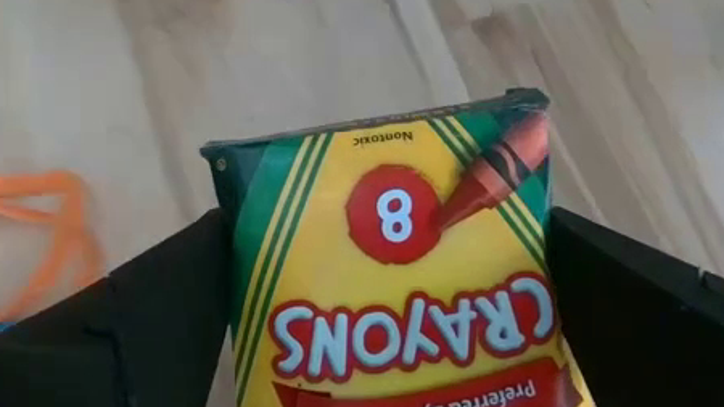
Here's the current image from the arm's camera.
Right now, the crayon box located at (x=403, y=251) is 2 cm from the gripper tips.
